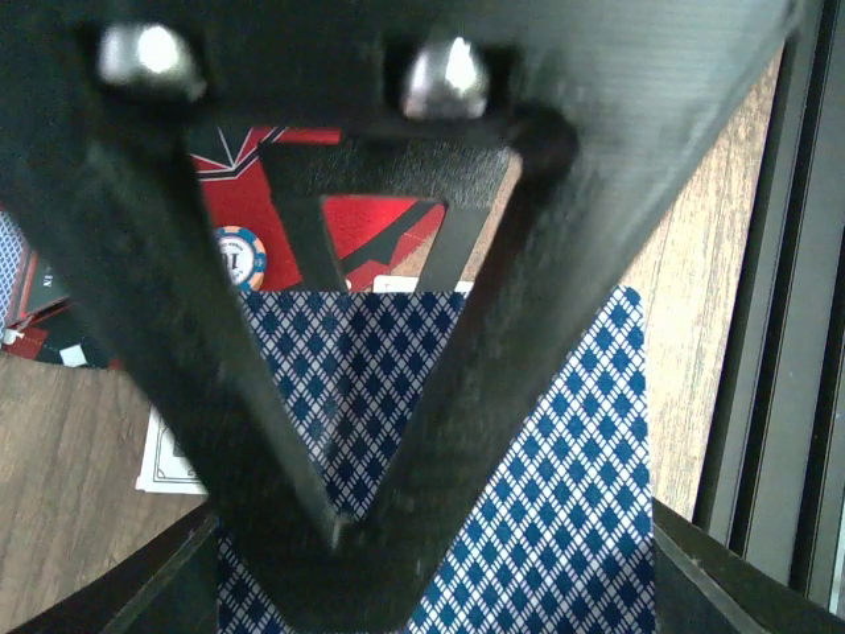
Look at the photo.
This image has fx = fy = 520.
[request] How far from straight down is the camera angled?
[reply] 12 degrees
